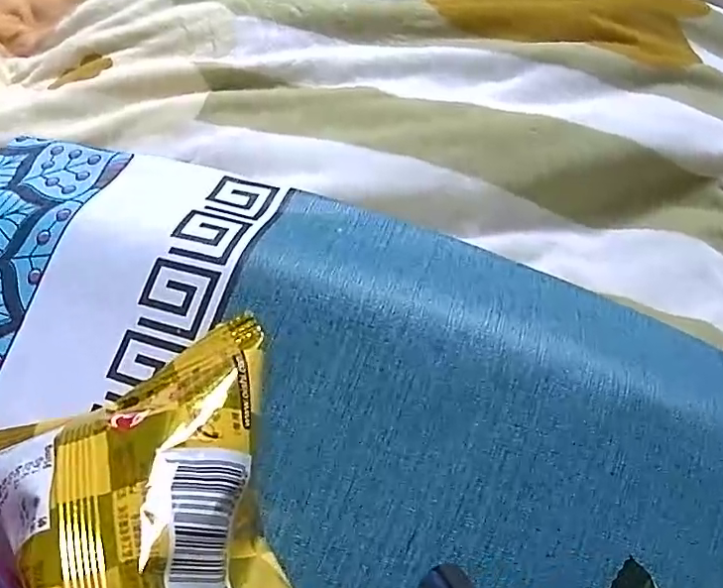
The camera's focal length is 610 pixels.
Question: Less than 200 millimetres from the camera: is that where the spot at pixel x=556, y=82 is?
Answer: nope

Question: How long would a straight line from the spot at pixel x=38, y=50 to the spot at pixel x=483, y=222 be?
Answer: 425 millimetres

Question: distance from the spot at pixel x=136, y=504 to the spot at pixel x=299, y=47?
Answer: 407 millimetres

